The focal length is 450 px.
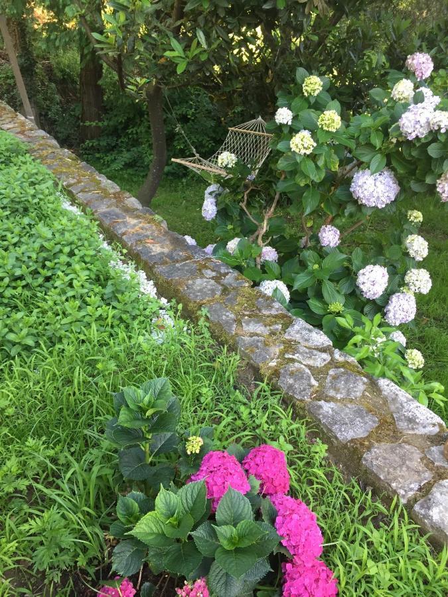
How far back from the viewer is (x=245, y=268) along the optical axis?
2699mm

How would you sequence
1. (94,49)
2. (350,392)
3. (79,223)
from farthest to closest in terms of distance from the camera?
(94,49), (79,223), (350,392)

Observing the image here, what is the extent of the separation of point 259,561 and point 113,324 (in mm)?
1253

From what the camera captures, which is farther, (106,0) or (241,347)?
(106,0)

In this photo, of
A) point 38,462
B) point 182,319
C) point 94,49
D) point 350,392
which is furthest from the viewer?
point 94,49

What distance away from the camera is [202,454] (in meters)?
1.31

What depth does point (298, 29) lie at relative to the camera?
10.7 ft

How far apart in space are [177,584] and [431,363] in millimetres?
2440

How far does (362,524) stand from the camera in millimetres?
1367

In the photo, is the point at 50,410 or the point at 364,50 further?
the point at 364,50

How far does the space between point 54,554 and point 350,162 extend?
2.27m

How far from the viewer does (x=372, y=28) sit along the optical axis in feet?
11.7

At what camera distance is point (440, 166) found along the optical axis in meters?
2.10

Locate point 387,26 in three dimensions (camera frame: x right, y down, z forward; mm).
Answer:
(1342, -2226, 3684)

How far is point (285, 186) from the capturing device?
8.29 ft

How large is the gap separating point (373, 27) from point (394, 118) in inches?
70.1

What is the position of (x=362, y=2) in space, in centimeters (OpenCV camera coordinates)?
(96, -205, 312)

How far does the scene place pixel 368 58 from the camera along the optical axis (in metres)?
3.74

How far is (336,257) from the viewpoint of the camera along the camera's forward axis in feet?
8.14

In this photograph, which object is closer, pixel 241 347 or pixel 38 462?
pixel 38 462

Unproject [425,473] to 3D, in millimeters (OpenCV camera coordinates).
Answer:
(645, 559, 1438)

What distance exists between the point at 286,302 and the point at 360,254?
503 mm

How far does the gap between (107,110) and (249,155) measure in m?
4.36
